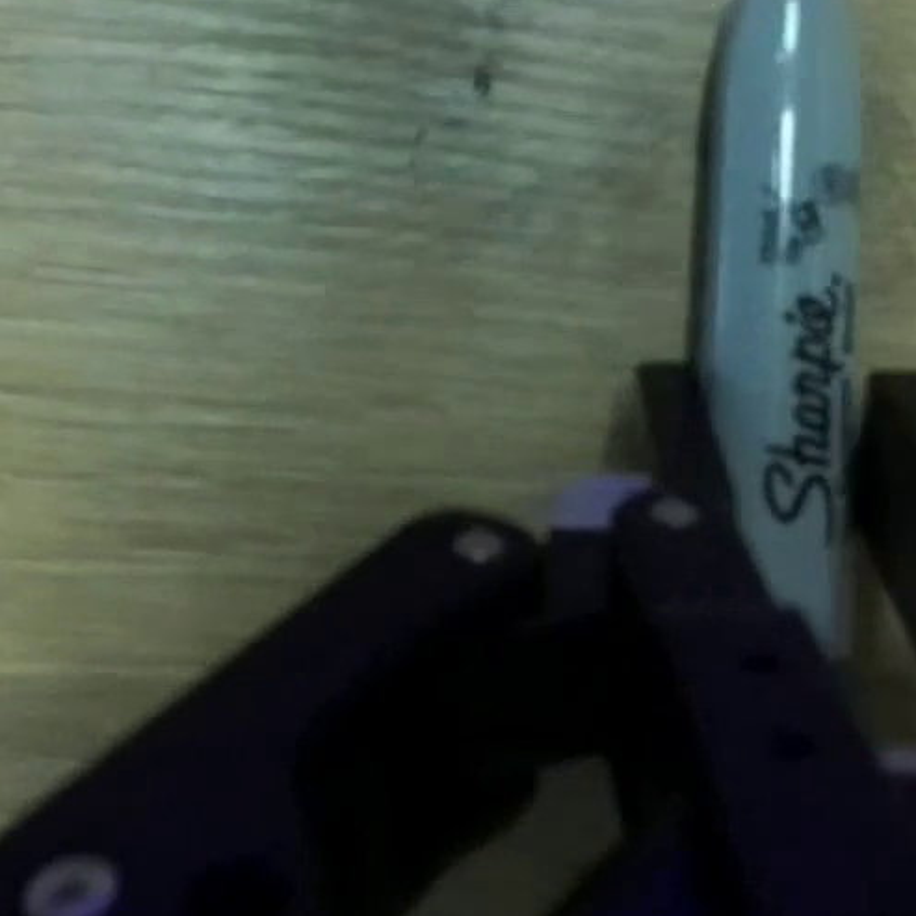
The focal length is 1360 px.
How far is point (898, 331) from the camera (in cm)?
19.2
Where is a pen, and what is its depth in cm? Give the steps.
Location: (783, 201)
Edge pixels: (694, 313), (855, 314)
Size in pixels = sqrt((855 - 694)^2 + (314 - 313)^2) = 161 px
Actual size ≈ 2.0 cm
Distance from the camera = focal length * actual size / size in pixels = 1360 * 2.0 / 161 = 16.9 cm
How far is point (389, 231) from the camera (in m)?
0.19
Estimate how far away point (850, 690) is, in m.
0.19
